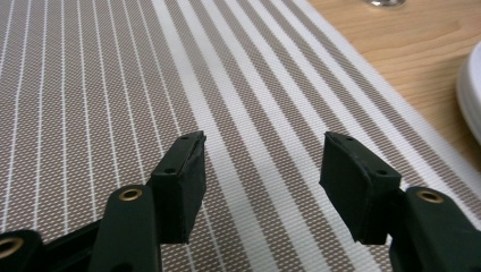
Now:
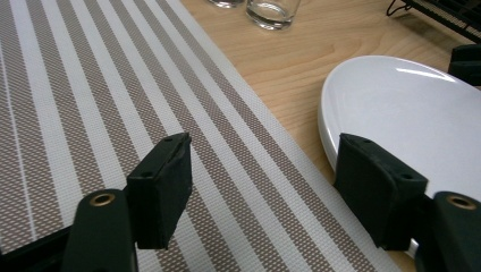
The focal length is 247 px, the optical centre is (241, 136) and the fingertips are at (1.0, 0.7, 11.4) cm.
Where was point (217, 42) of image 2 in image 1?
[329, 19]
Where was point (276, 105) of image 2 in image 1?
[401, 84]
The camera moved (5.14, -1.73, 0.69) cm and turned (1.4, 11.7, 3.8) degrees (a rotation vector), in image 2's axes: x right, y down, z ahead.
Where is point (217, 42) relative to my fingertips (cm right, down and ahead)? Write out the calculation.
Same point in image 1: (329, 19)
Lens distortion: small
Corrected for the turn = (329, 19) rotated by (-1.4, -11.7, -3.8) degrees = (268, 28)
Shift in x = 268 − 217 = 51 px
Pixels from centre = 268 − 241 = 27 px
Depth = (focal length × move right − pixels from centre × move ahead) / shift = (247 × 5.14 − 27 × 0.69) / 51 = (1269.58 − 18.63) / 51 = 1250.95 / 51 = 24.5 cm
Right of the camera = (x − centre x) × depth / focal length = (217 − 241) × 24.5 / 247 = -2.4 cm
Down from the camera = (y − centre y) × depth / focal length = (42 − 136) × 24.5 / 247 = -9.3 cm
From the fingertips = (right, down, depth) − fingertips = (-2.4, -9.3, 24.5) − (1.0, 0.7, 11.4) = (-3.4, -10.0, 13.1) cm
Between the fingers? no
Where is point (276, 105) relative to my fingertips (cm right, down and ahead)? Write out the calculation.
Same point in image 1: (401, 84)
Lens distortion: small
Corrected for the turn = (401, 84) rotated by (-1.4, -11.7, -3.8) degrees = (333, 87)
Shift in x = 333 − 276 = 57 px
Pixels from centre = 333 − 241 = 92 px
Depth = (focal length × move right − pixels from centre × move ahead) / shift = (247 × 5.14 − 92 × 0.69) / 57 = (1269.58 − 63.48) / 57 = 1206.1 / 57 = 21.2 cm
Right of the camera = (x − centre x) × depth / focal length = (276 − 241) × 21.2 / 247 = 3.0 cm
Down from the camera = (y − centre y) × depth / focal length = (105 − 136) × 21.2 / 247 = -2.7 cm
From the fingertips = (right, down, depth) − fingertips = (3.0, -2.7, 21.2) − (1.0, 0.7, 11.4) = (2.0, -3.4, 9.8) cm
Between the fingers? no
